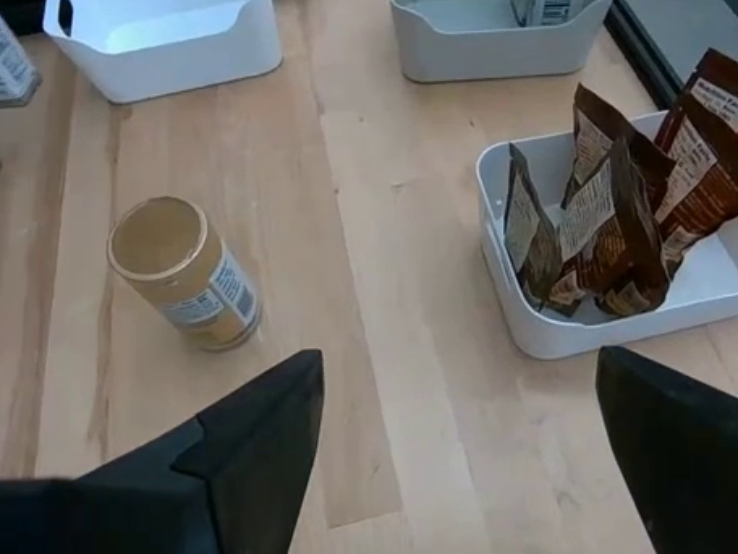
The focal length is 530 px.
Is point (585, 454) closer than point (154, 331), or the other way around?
point (585, 454)

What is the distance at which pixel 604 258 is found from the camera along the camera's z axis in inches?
11.41

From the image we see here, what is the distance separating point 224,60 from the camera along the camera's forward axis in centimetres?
50.3

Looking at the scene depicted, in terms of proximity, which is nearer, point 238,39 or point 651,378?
point 651,378

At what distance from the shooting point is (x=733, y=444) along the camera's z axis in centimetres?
6.2

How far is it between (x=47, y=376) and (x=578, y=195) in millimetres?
394

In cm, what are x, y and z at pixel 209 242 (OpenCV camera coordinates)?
(-9.1, -2.0, 30.8)

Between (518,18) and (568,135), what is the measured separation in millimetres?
224

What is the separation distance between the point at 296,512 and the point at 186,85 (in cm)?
51.1

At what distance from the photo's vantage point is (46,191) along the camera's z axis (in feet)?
1.587

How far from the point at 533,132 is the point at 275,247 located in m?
0.247

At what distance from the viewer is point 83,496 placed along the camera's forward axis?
4.1 cm

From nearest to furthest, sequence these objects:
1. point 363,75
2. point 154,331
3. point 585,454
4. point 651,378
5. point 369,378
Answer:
1. point 651,378
2. point 585,454
3. point 369,378
4. point 154,331
5. point 363,75

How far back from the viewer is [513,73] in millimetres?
482

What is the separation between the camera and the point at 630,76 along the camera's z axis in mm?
477

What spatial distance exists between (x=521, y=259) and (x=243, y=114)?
31.6 cm

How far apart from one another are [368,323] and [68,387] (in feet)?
0.719

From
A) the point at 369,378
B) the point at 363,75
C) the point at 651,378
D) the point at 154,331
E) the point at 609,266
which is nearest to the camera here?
the point at 651,378

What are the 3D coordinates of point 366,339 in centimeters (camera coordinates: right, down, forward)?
(-0.1, 4.5, 38.0)

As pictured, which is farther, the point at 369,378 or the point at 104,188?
the point at 104,188

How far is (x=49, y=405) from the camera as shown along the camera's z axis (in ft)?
1.258

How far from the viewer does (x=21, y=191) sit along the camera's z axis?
48.7cm

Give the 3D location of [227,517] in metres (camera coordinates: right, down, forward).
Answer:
(-0.017, 0.029, 0.064)
